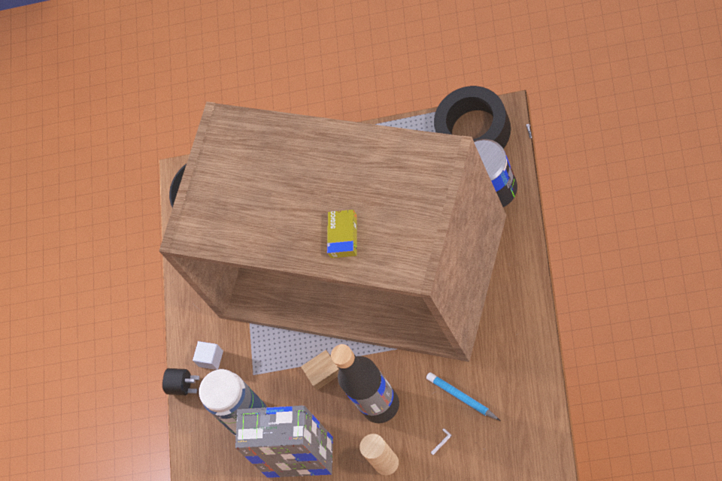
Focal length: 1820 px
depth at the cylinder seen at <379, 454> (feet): 8.7
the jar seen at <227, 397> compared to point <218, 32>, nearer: jar seen at <227, 397>
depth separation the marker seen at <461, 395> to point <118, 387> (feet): 3.4
